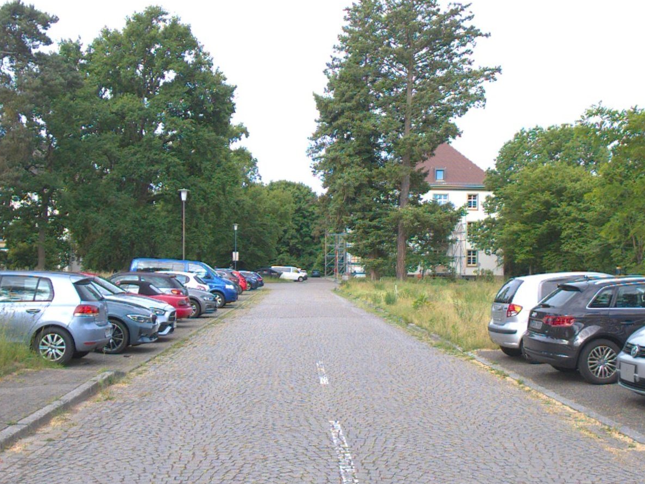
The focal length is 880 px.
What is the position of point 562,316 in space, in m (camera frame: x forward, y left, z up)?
(12.61, -3.44, -1.03)

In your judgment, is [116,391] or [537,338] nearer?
[116,391]

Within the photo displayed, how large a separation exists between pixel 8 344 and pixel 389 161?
6529 cm

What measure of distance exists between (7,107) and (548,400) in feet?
183

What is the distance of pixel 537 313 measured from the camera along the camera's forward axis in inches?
500

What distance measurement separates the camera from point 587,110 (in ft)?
64.2

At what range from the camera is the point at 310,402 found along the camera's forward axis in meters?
10.6

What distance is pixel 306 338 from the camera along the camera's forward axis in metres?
20.4

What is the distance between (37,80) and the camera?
64.4 m

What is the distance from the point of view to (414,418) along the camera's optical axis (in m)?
9.28

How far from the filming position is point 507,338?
1525cm

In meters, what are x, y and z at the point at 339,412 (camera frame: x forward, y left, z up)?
(9.63, -0.19, -1.80)

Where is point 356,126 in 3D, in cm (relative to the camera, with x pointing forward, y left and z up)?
(7595, -292, 943)

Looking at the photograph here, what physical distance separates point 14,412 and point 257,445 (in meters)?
3.03

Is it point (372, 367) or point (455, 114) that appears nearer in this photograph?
point (372, 367)

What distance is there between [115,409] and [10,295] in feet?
12.9

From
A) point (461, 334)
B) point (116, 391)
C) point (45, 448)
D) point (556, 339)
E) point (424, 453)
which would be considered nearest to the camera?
point (424, 453)

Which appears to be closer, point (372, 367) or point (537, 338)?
point (537, 338)

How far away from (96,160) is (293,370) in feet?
209

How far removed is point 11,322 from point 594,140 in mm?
12470

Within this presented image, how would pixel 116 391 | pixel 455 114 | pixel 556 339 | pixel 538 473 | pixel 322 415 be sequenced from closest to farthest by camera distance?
pixel 538 473, pixel 322 415, pixel 116 391, pixel 556 339, pixel 455 114

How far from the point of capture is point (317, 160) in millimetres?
78664

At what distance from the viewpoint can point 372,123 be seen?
77.2 meters
